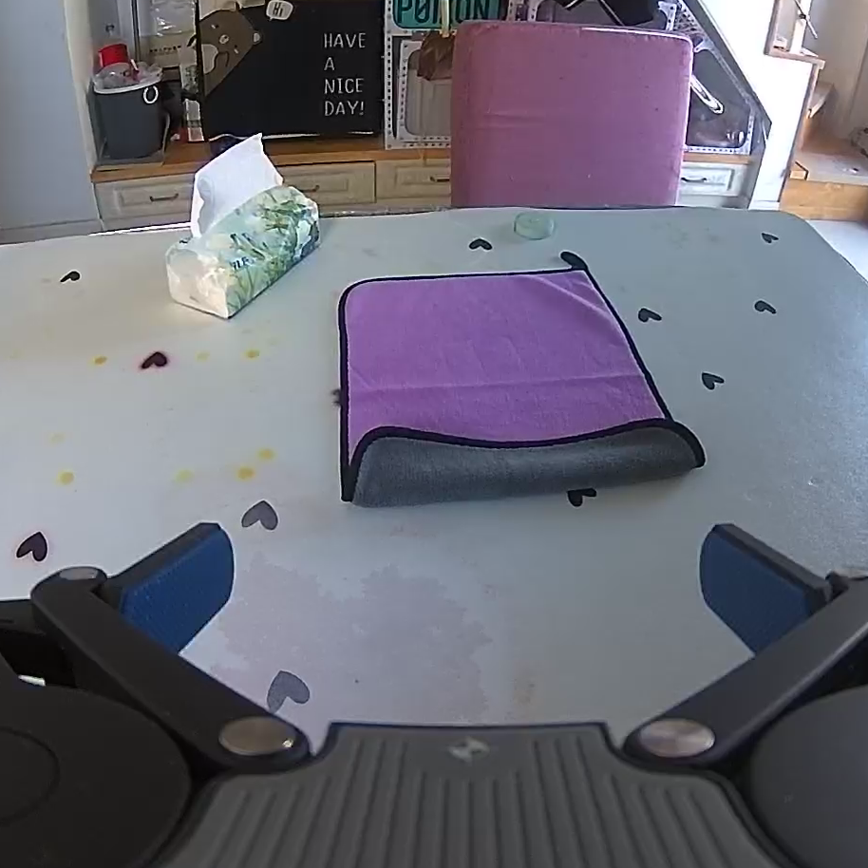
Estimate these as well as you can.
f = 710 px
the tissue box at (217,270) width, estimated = 9 cm
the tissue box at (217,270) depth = 68 cm
